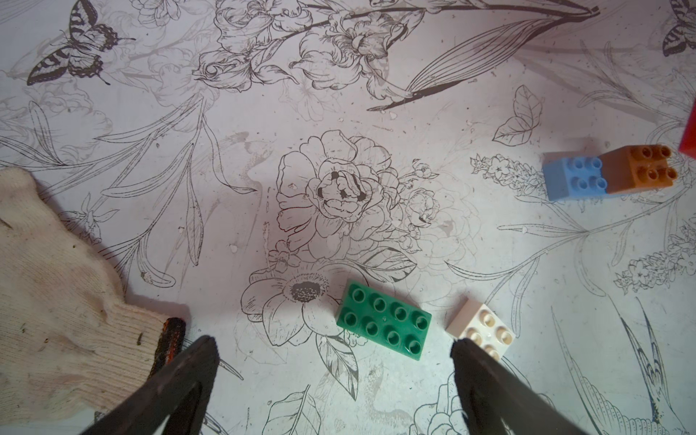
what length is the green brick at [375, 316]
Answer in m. ~0.064 m
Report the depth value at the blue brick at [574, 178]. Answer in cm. ~20.3 cm
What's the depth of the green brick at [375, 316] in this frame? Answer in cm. ~17.7 cm
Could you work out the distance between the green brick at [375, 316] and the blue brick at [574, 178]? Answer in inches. ~7.8 in
